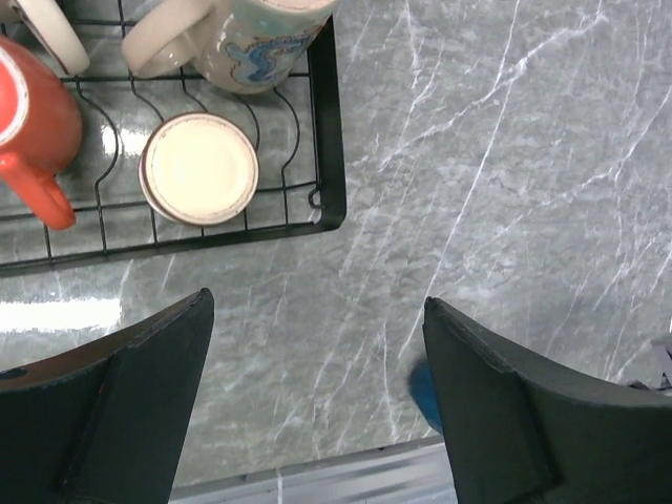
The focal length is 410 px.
<question>How far from the camera would you say the orange-red mug at pixel 32,116 is?</question>
<answer>Around 0.199 metres</answer>
<question>How wide does the hand have to open to take the upturned cream cup at pixel 200,168?</question>
<answer>Around 0.068 metres</answer>
<question>What is the depth value of the cream mug at pixel 252,42?</question>
<answer>Around 0.228 metres</answer>
